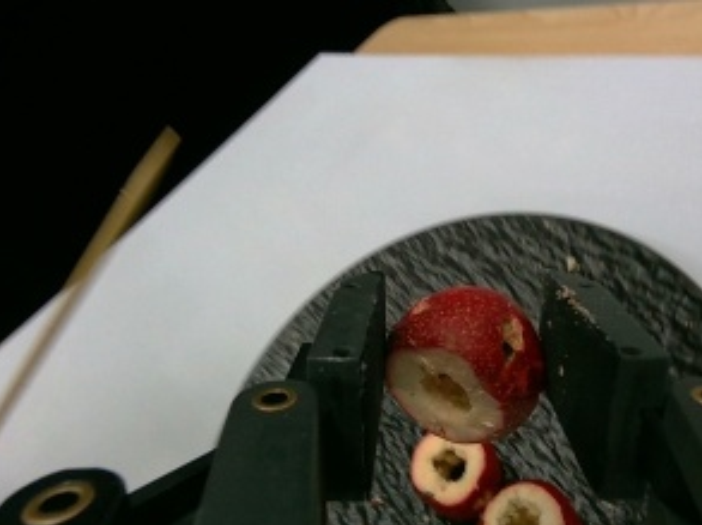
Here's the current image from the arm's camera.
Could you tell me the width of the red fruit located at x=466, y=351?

About 0.028 metres

